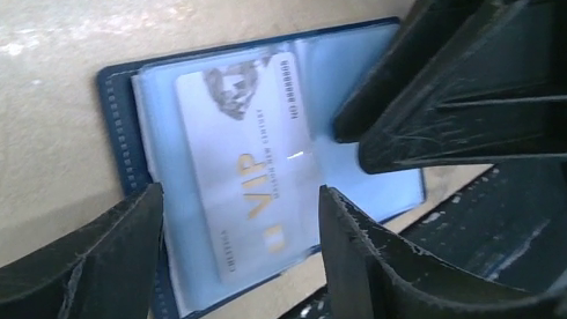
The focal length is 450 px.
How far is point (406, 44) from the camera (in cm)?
19.8
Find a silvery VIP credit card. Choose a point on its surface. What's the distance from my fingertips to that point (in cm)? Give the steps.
Where the fingertips would meet: at (239, 195), depth ≈ 14.8 cm
Silvery VIP credit card: at (258, 175), depth ≈ 18.8 cm
Ahead = object depth - fingertip depth = 18.8 - 14.8 = 4.0 cm
Right of the fingertips ≈ 0.6 cm
Down from the fingertips ≈ -0.2 cm
Distance = sqrt(ahead^2 + right^2 + down^2) = sqrt(4.0^2 + 0.6^2 + (-0.2)^2) = 4.0 cm
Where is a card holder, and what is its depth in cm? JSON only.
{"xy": [330, 59], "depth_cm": 20.8}
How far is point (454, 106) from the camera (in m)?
0.165
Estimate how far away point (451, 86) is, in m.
0.163
